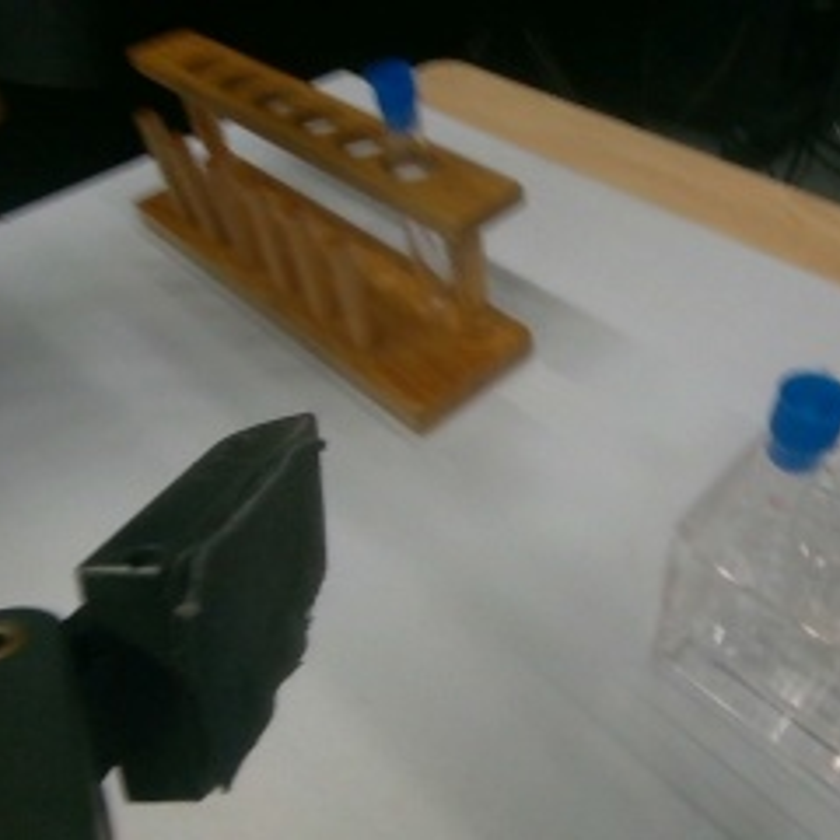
- Cutting the print down the middle and keeping only the right piece, would you still have most of the short blue-capped tube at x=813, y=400?
- Yes
- If a grasp were aimed at the exact centre of this view, on which side of the gripper would the short blue-capped tube be, left or right?
- Right
